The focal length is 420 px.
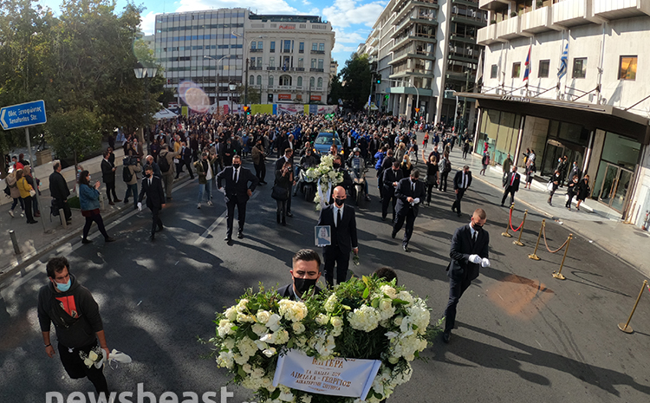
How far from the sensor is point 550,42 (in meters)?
22.6

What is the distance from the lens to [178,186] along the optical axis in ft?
53.9

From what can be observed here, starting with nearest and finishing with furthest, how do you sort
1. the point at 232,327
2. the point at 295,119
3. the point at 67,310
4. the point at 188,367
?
1. the point at 232,327
2. the point at 67,310
3. the point at 188,367
4. the point at 295,119

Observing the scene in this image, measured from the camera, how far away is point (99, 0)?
19480 mm

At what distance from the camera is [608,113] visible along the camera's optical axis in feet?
49.8

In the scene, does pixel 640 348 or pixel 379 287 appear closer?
pixel 379 287

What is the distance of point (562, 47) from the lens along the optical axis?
21100mm

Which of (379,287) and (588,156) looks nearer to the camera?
(379,287)

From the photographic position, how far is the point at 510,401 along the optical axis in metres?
5.00

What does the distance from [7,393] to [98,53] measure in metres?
18.6

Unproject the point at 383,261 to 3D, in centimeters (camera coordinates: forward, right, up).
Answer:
(919, 126, -130)

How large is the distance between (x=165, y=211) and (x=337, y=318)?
1079cm

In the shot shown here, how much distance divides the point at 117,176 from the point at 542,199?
1853 cm

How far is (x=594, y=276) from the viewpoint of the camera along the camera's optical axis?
964 cm

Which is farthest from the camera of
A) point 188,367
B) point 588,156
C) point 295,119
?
point 295,119

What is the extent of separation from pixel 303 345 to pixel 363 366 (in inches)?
19.7

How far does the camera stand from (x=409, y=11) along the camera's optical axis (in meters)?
65.3

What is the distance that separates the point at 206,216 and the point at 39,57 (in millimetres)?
10974

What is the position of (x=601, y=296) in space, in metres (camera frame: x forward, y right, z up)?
(8.47, 5.39, -1.87)

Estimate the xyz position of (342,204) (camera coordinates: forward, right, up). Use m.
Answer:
(6.75, 0.28, -0.06)

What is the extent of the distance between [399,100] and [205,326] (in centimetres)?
7603

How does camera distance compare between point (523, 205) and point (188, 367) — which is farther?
point (523, 205)

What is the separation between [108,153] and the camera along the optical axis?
41.3 ft
